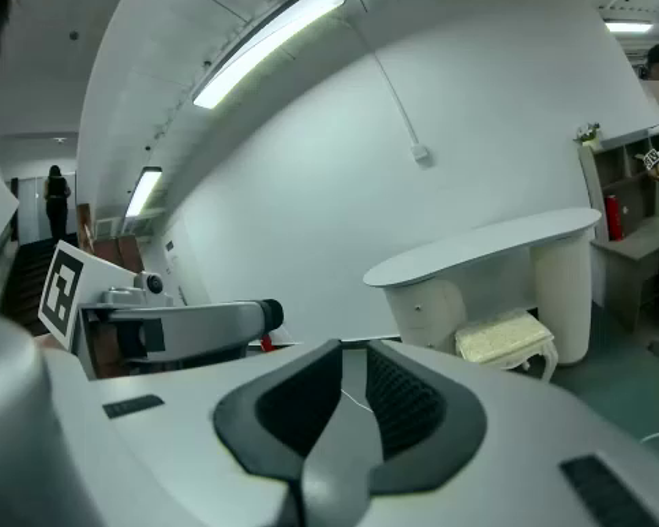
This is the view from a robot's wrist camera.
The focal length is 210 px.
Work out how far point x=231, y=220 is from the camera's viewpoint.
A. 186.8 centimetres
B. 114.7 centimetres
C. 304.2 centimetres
A
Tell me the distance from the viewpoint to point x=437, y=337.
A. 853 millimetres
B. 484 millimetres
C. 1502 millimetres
A
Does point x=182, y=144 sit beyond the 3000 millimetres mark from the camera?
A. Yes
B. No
B
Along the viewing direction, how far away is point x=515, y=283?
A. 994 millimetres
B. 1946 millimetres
A
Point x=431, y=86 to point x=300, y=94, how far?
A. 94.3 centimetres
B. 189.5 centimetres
A
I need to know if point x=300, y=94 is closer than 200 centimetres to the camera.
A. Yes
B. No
A
